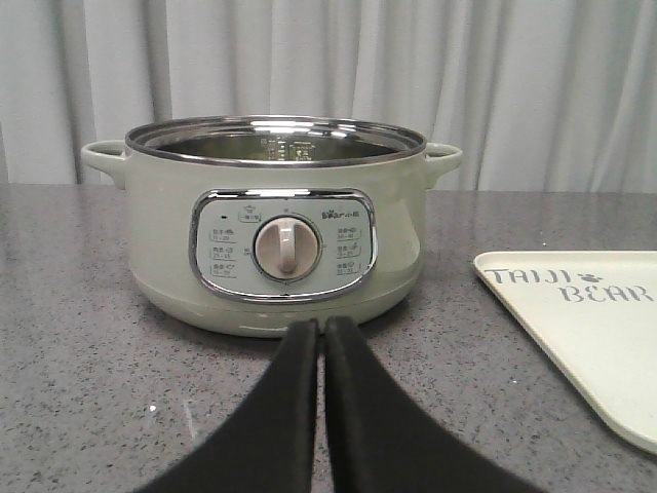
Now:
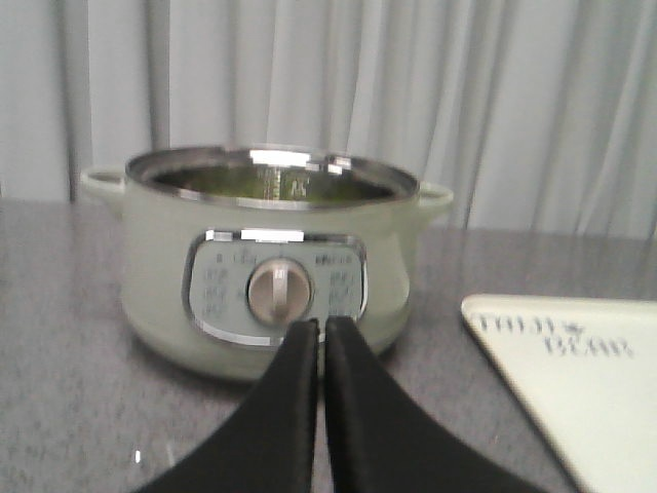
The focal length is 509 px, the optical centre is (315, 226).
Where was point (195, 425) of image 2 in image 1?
[209, 382]
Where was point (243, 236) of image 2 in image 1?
[247, 194]
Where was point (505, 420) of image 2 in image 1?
[522, 366]
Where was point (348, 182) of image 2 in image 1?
[352, 144]
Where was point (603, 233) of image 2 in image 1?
[617, 189]
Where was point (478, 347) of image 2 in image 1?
[493, 300]
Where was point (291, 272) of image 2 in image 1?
[297, 228]
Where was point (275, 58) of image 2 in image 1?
[274, 24]
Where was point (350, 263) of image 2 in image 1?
[358, 216]
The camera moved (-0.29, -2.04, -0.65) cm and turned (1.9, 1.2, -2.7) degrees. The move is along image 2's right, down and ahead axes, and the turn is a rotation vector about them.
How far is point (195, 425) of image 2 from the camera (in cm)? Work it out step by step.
Same point in image 1: (209, 382)
Lens distortion: small
Without the rotation = (209, 382) rotated by (-1.9, -1.2, 2.7) degrees = (189, 396)
Parallax in y = 396 - 425 = -29 px
Pixels from centre = 396 - 226 = 170 px
Depth = (focal length * move down - pixels from centre * move ahead) / parallax = (509 * (-2.04) - 170 * (-0.65)) / (-29) = (-1038.36 - (-110.5)) / (-29) = -927.86 / (-29) = 32.0 cm
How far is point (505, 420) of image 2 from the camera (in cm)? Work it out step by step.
Same point in image 1: (522, 366)
Lens distortion: small
Without the rotation = (522, 366) rotated by (-1.9, -1.2, 2.7) degrees = (504, 393)
Parallax in y = 393 - 420 = -27 px
Pixels from centre = 393 - 226 = 167 px
Depth = (focal length * move down - pixels from centre * move ahead) / parallax = (509 * (-2.04) - 167 * (-0.65)) / (-27) = (-1038.36 - (-108.55)) / (-27) = -929.81 / (-27) = 34.4 cm
